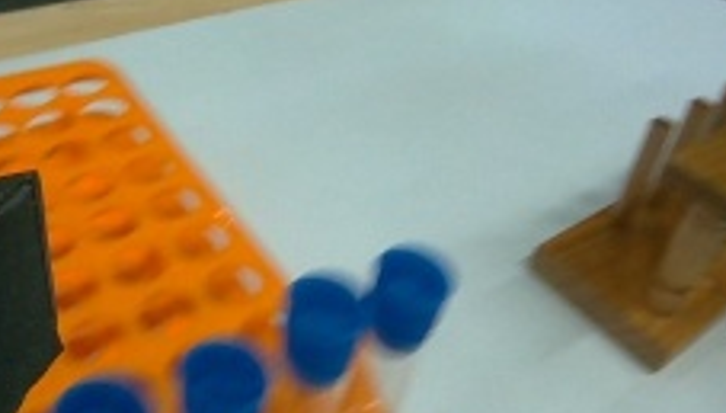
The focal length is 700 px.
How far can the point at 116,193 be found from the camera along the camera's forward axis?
0.812 ft

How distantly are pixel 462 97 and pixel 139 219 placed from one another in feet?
0.79

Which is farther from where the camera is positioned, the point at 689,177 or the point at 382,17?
the point at 382,17

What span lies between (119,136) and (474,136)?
0.20 metres

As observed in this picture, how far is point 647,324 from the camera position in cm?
28.2

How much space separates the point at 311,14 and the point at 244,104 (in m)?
0.12

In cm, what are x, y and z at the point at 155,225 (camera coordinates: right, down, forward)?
(-7.2, 0.7, 23.8)

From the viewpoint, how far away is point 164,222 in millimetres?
240

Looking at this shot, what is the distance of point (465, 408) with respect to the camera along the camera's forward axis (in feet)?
0.85

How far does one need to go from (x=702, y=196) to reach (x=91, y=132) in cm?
22.8

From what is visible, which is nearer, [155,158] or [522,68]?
[155,158]

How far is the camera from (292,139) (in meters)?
0.37

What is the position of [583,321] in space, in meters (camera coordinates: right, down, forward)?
(0.092, 0.048, 0.300)

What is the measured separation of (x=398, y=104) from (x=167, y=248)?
21.0 cm

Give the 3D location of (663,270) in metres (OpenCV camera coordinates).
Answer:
(0.118, 0.025, 0.281)

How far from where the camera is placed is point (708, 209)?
0.830ft

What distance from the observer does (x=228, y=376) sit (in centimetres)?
12.0

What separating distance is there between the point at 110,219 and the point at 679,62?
420 millimetres

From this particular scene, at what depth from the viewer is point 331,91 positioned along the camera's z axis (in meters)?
0.41

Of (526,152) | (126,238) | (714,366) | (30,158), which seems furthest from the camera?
(526,152)

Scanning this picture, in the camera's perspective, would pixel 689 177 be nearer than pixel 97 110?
Yes

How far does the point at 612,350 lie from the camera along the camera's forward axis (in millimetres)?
290

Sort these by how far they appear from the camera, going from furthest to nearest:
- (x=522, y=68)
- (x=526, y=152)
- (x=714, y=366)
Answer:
(x=522, y=68)
(x=526, y=152)
(x=714, y=366)
